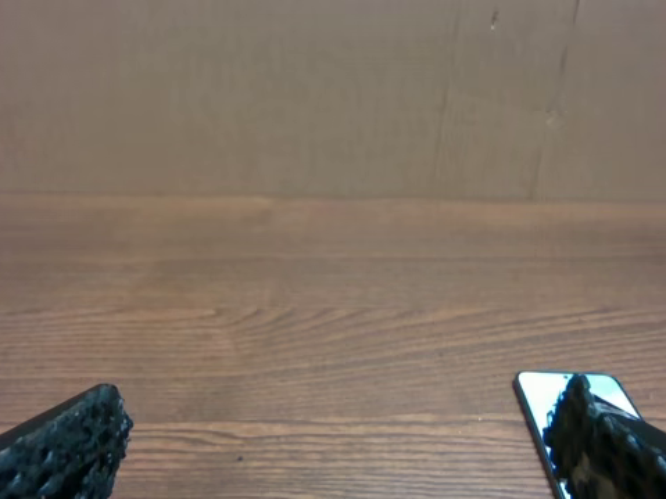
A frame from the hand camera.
- the phone side relative to gripper (left/right): right
- measured depth of the phone (inches): 12.7
